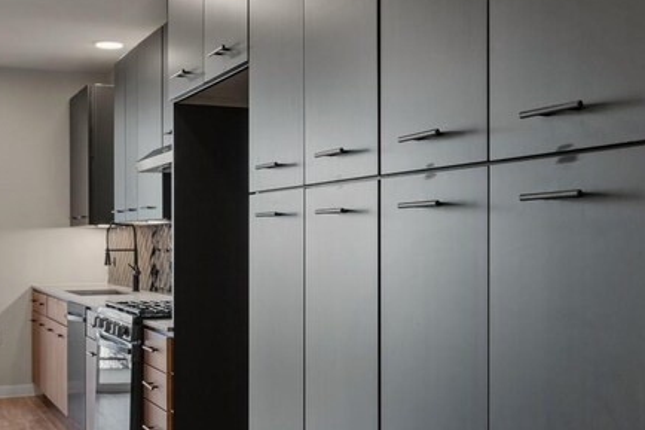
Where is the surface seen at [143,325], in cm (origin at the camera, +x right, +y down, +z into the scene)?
(-80, 49, 370)

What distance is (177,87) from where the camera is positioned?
3445 mm

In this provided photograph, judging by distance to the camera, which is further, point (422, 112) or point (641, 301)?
point (422, 112)

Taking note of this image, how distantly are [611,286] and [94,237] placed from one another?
232 inches

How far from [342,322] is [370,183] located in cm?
39

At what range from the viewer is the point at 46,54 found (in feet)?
19.3

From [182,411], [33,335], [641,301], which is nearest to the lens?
[641,301]

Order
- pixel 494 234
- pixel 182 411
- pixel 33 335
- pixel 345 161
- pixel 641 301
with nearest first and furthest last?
pixel 641 301 → pixel 494 234 → pixel 345 161 → pixel 182 411 → pixel 33 335

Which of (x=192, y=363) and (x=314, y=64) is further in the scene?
(x=192, y=363)

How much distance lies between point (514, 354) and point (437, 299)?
0.84ft

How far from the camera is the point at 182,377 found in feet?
11.1

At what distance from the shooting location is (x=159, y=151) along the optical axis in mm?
4207

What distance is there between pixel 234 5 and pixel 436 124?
1345 mm

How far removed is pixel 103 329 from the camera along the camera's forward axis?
4.10 m

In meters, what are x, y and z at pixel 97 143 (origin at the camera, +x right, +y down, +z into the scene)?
(-1.60, -0.51, 5.93)

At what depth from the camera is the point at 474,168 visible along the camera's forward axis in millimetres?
1661

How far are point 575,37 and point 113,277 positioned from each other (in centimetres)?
566

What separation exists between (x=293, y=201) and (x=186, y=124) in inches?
46.3

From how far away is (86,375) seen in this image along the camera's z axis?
464cm

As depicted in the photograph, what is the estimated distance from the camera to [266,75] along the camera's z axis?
2646 mm

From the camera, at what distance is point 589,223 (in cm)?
139

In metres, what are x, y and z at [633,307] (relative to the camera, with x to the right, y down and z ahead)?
(0.48, 0.14, 1.31)

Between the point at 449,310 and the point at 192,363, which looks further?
the point at 192,363
